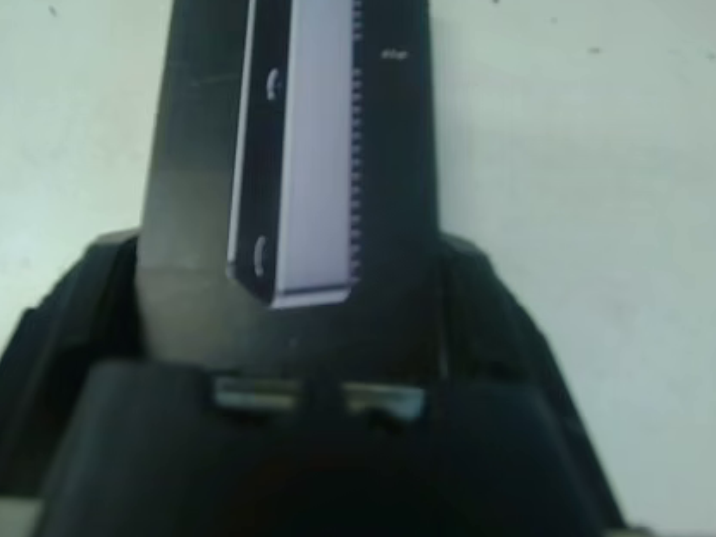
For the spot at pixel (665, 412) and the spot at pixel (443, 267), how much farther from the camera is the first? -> It's 2.4 centimetres farther away.
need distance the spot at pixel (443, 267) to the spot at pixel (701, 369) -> That's roughly 7.3 centimetres.
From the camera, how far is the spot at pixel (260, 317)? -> 8.8 centimetres.
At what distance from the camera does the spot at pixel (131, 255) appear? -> I'd estimate 9.0 centimetres.
